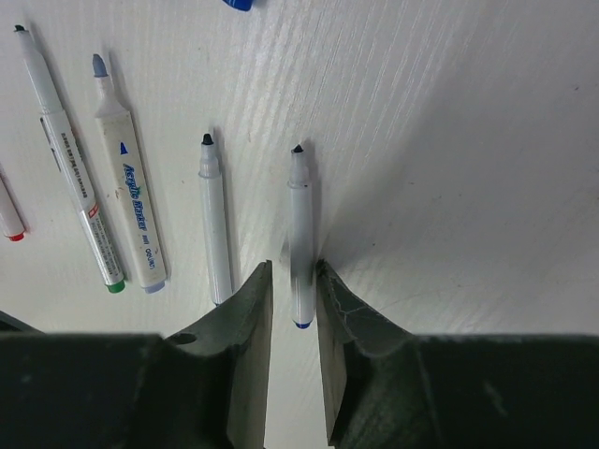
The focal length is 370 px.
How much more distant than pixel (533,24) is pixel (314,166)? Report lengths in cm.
4.0 cm
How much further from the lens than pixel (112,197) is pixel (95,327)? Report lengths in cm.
7.8 cm
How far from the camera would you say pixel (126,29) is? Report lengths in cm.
12.2 cm
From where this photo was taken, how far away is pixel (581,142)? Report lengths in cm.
9.6 cm
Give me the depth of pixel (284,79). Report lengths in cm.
11.4 cm
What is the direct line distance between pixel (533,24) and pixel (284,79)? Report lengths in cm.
6.7 cm
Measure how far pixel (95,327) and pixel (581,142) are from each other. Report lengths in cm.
28.0 cm
